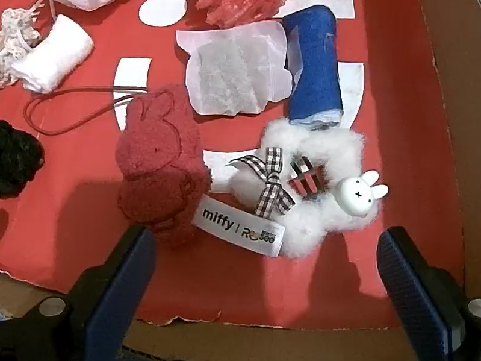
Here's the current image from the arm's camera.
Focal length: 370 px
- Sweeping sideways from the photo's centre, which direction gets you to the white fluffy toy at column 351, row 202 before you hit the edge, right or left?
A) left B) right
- B
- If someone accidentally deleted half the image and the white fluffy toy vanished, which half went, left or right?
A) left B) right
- B
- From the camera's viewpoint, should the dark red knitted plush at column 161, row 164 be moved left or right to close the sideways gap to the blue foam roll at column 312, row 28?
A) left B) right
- B
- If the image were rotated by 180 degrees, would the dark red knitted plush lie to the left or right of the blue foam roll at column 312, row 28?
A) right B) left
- A
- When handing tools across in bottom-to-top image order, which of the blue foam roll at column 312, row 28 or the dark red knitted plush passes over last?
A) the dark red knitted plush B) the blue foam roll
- B
